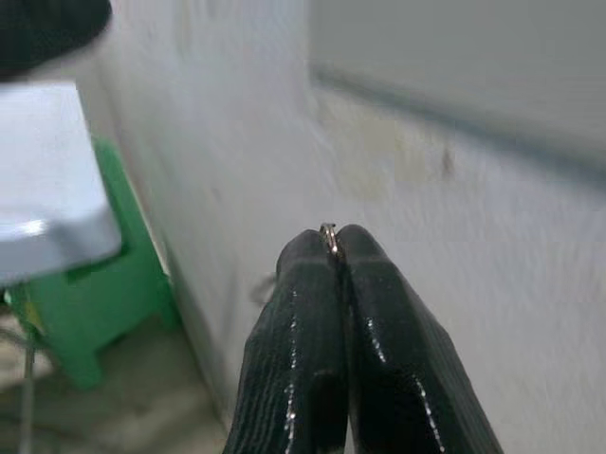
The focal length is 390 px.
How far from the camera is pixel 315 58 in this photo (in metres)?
0.213

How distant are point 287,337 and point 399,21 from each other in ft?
0.452

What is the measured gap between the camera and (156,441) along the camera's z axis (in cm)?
85.5

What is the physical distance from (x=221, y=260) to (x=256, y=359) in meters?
0.514

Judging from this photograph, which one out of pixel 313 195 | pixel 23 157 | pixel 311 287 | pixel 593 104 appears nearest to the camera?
pixel 311 287

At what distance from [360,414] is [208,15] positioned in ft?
1.283

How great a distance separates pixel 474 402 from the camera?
0.197 ft

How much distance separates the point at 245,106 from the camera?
1.076 feet

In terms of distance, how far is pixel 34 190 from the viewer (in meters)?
0.371

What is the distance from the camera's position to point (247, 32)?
0.287 meters

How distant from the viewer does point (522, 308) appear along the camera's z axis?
13.5 cm

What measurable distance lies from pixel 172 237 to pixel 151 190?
15.8 centimetres

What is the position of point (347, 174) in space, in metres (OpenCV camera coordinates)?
(0.024, -0.029, 0.213)

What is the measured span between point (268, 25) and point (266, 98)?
0.050 metres

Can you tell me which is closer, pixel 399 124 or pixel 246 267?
pixel 399 124

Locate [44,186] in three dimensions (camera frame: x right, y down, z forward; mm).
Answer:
(-259, -41, 382)

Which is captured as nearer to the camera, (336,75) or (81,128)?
(336,75)

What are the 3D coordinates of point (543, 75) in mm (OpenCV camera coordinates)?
(68, -43, 107)

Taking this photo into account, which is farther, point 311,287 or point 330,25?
point 330,25

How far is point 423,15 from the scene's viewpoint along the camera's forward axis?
0.453ft

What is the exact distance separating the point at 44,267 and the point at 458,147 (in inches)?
13.70

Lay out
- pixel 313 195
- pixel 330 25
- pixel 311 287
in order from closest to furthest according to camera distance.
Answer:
pixel 311 287 < pixel 330 25 < pixel 313 195

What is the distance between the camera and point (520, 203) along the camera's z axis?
4.95 inches
